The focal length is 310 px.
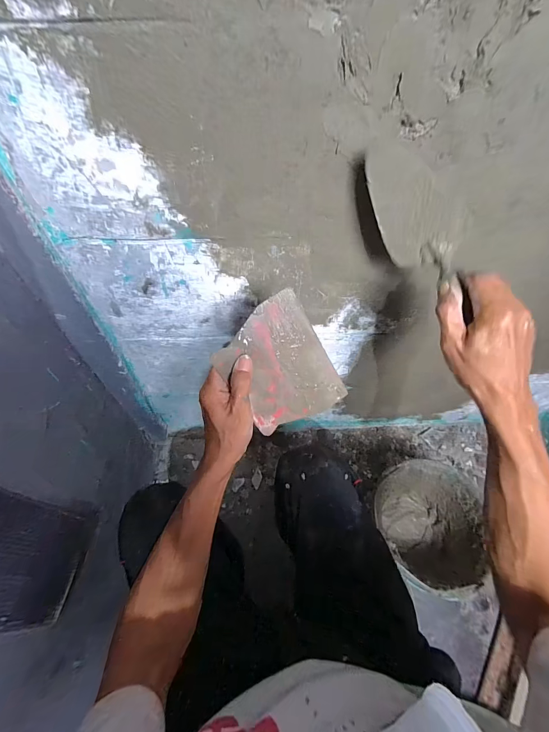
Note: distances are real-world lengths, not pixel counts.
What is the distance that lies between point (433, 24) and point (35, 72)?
1.154 ft

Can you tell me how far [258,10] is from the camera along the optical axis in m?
0.258

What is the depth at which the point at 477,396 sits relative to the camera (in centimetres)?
34.0

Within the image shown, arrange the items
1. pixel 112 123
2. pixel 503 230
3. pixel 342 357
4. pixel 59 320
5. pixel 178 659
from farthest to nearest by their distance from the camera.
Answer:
pixel 342 357 > pixel 59 320 > pixel 503 230 > pixel 178 659 > pixel 112 123

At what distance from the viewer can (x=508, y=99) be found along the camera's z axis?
1.037ft

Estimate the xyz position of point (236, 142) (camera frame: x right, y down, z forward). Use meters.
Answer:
(-0.040, -0.235, 0.330)

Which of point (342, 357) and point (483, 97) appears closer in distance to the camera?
point (483, 97)

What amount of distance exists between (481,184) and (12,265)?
0.596 metres

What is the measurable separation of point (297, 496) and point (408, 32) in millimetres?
570

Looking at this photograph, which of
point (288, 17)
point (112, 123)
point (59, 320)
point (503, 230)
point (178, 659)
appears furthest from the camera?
point (59, 320)

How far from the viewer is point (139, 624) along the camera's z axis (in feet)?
1.112

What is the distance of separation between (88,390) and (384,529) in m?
0.782

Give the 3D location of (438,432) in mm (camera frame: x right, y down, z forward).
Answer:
(510, 207, 974)

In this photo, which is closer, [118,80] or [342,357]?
[118,80]

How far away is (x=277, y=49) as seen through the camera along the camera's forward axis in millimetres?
277

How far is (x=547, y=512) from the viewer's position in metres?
0.320

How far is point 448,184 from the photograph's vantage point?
37.9 cm

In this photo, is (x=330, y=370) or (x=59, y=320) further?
(x=59, y=320)

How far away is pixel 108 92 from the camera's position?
0.293m

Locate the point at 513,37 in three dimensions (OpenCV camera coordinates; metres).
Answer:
(0.214, -0.294, 0.281)

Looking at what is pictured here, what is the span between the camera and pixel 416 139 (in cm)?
34.4

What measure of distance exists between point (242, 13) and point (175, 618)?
1.935ft

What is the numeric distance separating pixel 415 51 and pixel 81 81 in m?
0.305
